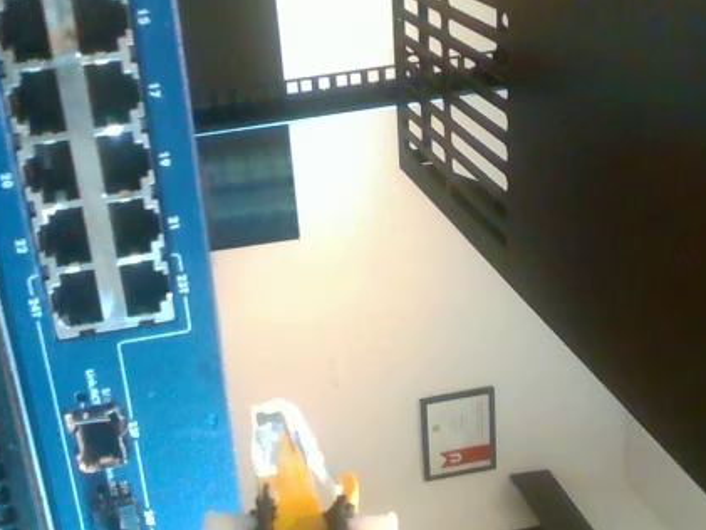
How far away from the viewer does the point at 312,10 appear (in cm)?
282.1

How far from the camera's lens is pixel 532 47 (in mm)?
418

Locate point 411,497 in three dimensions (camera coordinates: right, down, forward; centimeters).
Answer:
(22.1, 87.2, 381.2)

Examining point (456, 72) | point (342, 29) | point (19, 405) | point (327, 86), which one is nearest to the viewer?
point (19, 405)

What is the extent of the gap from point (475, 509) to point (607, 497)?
557 millimetres

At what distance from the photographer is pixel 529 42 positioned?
42.1 cm

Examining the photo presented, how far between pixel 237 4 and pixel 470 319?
131.0cm

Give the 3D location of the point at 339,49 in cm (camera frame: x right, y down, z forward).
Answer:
(-3.8, -59.9, 288.4)

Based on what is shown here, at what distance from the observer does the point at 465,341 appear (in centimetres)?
348.6

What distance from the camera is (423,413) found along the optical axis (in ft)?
12.03

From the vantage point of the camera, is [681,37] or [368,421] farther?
[368,421]

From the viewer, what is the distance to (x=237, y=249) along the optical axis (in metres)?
3.04

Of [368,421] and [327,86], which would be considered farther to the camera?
[368,421]

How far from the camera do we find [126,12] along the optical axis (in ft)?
0.63

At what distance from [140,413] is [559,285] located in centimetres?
24.5

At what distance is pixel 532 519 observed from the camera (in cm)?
405.0

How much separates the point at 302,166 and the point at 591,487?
6.251ft
